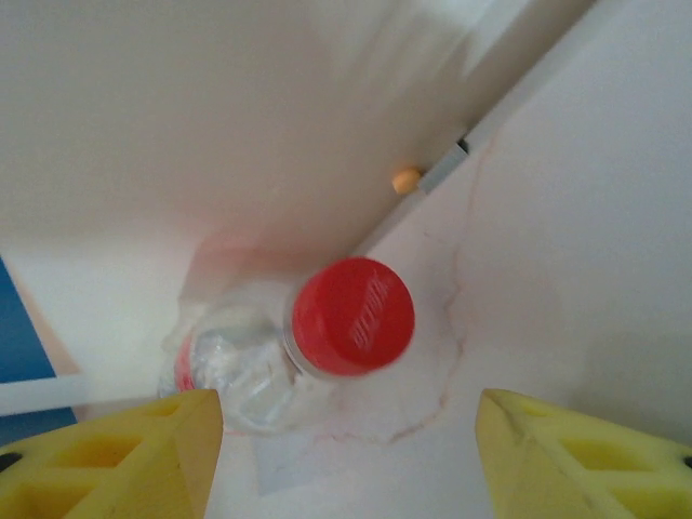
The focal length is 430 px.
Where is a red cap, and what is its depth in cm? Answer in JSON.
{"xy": [354, 308], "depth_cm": 10.0}
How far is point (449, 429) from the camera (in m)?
0.123
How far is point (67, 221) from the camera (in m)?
0.145
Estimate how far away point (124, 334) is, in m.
0.261
